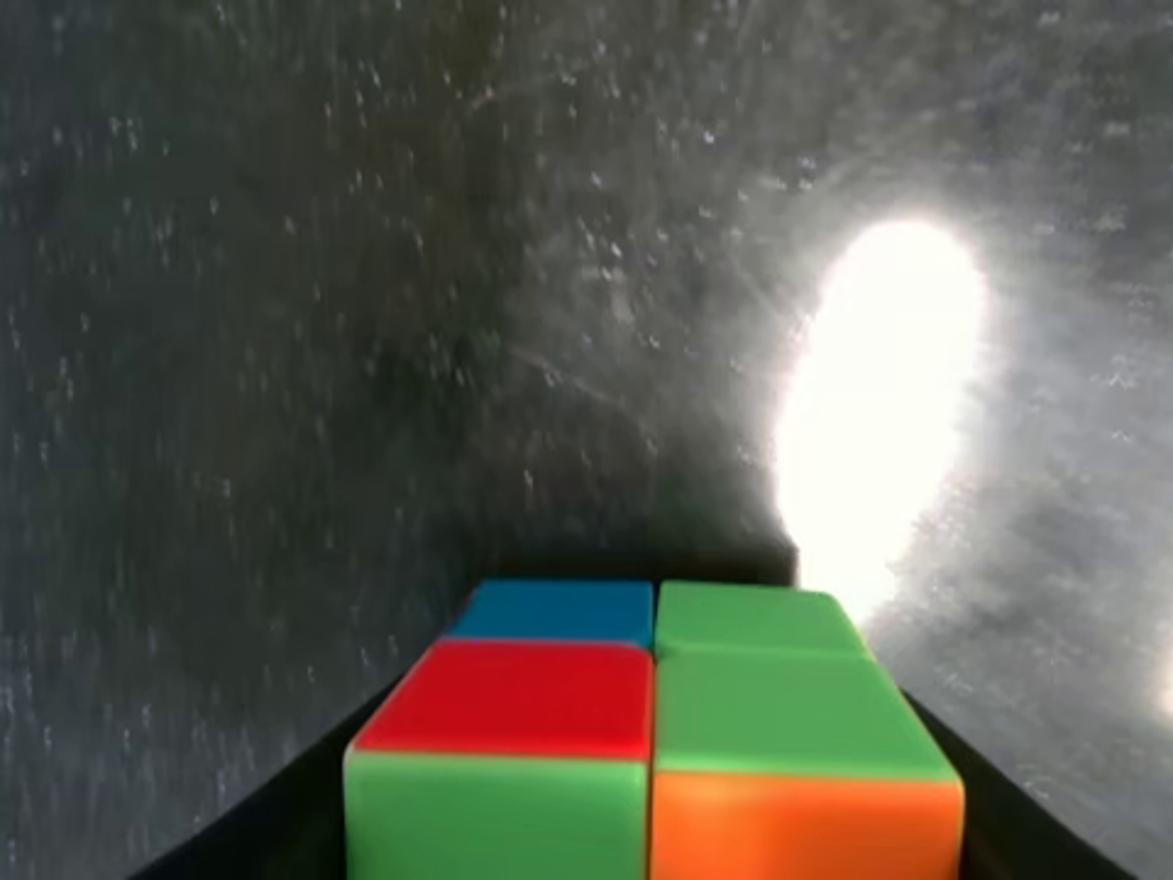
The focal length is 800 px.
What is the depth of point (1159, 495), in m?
0.123
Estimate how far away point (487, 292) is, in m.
0.113
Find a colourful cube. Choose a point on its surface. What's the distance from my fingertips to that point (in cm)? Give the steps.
Where the fingertips would meet: at (657, 693), depth ≈ 9.9 cm
Colourful cube: at (717, 619), depth ≈ 10.0 cm
Forward = object depth − fingertip depth = 10.0 − 9.9 = 0.1 cm
Right of the fingertips ≈ 0.7 cm
Down from the fingertips ≈ -0.9 cm
Distance = √(forward² + right² + down²) = √(0.1² + 0.7² + (-0.9)²) = 1.1 cm
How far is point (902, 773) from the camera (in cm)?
6.6
